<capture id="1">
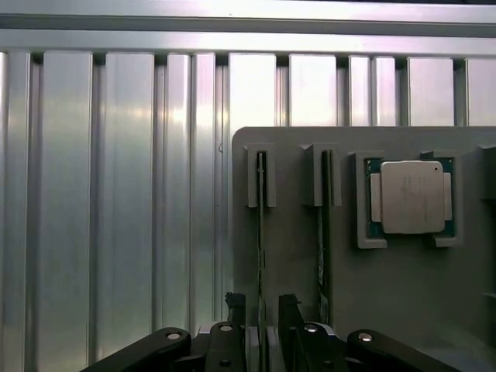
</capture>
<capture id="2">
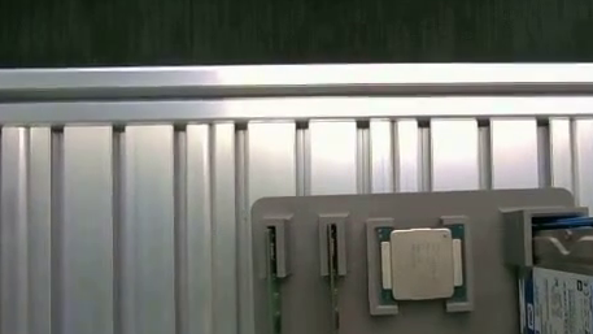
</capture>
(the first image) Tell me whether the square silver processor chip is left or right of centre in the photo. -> right
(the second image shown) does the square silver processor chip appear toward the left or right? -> right
